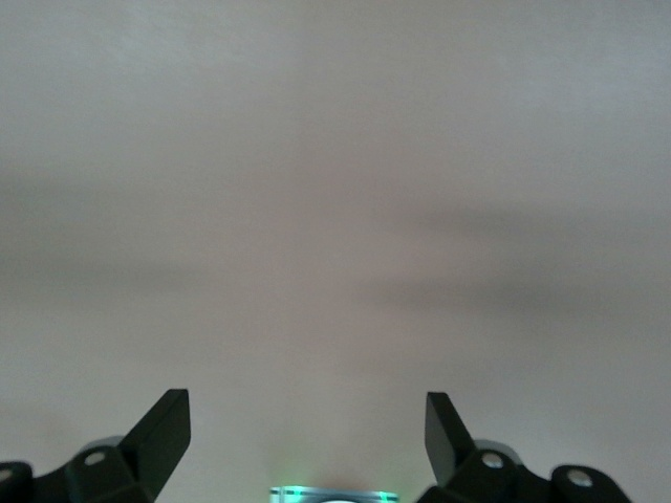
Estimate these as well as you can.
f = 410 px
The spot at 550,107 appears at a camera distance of 44 cm.
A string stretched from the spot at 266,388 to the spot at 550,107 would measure 49 cm.
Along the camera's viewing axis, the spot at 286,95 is 43 cm out.
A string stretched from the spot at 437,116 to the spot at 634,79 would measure 21 cm.
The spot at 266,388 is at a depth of 55 cm.
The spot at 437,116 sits 44 cm from the camera.
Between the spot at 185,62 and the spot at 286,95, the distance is 11 cm.
